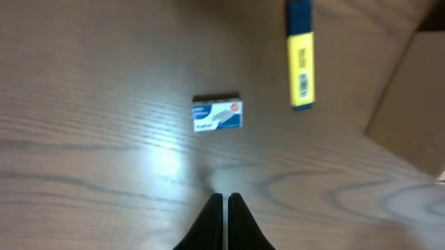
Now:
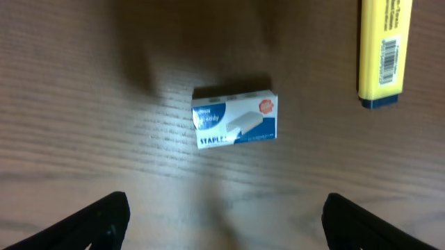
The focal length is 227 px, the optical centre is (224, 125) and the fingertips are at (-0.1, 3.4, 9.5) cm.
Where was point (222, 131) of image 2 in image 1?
[209, 121]
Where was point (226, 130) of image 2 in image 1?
[212, 120]
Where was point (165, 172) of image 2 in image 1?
[172, 147]
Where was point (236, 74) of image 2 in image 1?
[219, 89]
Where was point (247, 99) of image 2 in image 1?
[224, 102]
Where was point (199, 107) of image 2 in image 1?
[196, 106]
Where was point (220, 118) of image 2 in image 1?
[208, 113]
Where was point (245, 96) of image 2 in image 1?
[223, 101]
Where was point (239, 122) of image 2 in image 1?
[219, 116]
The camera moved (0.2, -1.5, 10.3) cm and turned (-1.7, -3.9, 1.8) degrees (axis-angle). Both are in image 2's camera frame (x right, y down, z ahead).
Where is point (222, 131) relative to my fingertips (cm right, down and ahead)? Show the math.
Same point in image 1: (209, 121)
Lens distortion: small
Corrected for the turn = (209, 121) rotated by (1.7, 3.9, -1.8) degrees = (224, 115)
Disparity in y = 115 - 131 = -16 px
Pixels from centre = 115 - 125 = -10 px
Depth = (focal length * move down - pixels from centre * move ahead) / disparity = (227 * (-1.5) - (-10) * 10.3) / (-16) = (-340.5 - (-103)) / (-16) = -237.5 / (-16) = 14.8 cm
Right of the camera = (x - centre x) * depth / focal length = (222 - 224) * 14.8 / 227 = -0.1 cm
Down from the camera = (y - centre y) * depth / focal length = (131 - 125) * 14.8 / 227 = 0.4 cm
Offset = (right, down, depth) - fingertips = (-0.1, 0.4, 14.8) - (-0.1, 3.4, 9.5) = (0.0, -3.0, 5.3) cm
Would closing now pinch that exact spot? no
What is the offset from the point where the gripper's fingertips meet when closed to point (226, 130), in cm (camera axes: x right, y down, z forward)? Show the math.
Same point in image 1: (212, 120)
Lens distortion: small, but there's too little parallax to triangulate reliably
Depth ~ 14.1 cm
Right of the camera = (x - centre x) * depth / focal length = (226 - 224) * 14.1 / 227 = 0.1 cm
Down from the camera = (y - centre y) * depth / focal length = (130 - 125) * 14.1 / 227 = 0.3 cm
Offset = (right, down, depth) - fingertips = (0.1, 0.3, 14.1) - (-0.1, 3.4, 9.5) = (0.2, -3.1, 4.6) cm
Would closing now pinch that exact spot? no
